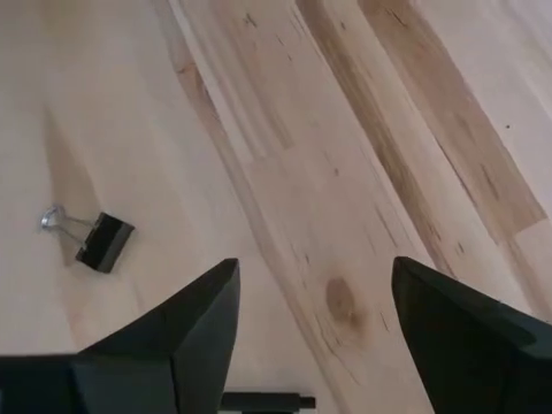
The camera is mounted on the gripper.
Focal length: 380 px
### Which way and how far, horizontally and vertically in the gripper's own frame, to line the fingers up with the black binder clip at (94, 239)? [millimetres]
left 124, down 40

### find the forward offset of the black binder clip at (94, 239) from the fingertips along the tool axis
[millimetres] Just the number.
104

